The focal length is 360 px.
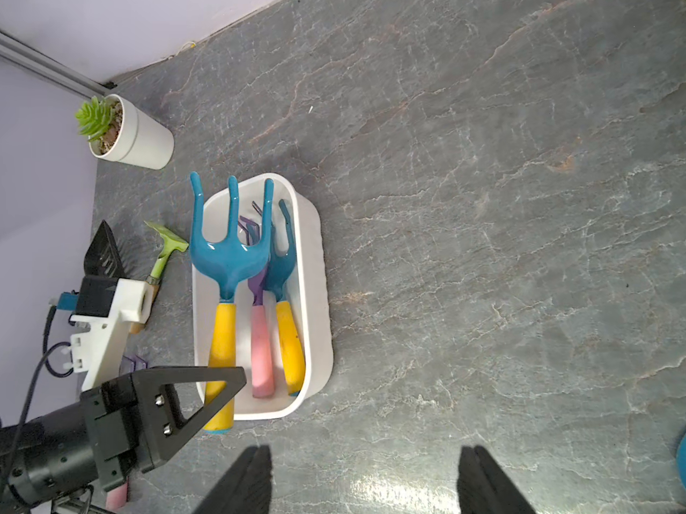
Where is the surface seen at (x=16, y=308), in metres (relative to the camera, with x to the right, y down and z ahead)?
(-0.538, 0.081, 0.622)

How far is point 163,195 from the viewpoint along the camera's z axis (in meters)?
0.61

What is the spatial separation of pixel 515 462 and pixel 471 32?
0.40m

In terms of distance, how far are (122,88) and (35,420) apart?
2.110 ft

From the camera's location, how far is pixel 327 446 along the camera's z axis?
15.57 inches

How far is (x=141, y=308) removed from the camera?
11.94 inches

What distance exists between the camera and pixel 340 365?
0.40 m

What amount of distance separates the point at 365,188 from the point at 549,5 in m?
0.24

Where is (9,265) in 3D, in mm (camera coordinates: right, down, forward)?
(-547, 14, 622)

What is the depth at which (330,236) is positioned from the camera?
0.43 meters

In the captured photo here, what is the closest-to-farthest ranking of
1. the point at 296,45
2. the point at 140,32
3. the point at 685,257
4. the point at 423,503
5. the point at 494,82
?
the point at 685,257
the point at 423,503
the point at 494,82
the point at 296,45
the point at 140,32

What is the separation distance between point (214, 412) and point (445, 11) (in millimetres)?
444

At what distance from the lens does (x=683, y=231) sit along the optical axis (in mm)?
272

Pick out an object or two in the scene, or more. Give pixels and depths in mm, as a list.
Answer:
- storage box [316, 286]: 387 mm
- rake [227, 253]: 352 mm
- bench [511, 231]: 334 mm

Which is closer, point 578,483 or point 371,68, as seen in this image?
point 578,483

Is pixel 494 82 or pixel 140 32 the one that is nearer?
pixel 494 82

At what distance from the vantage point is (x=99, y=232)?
0.62 metres

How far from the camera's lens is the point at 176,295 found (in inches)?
21.92
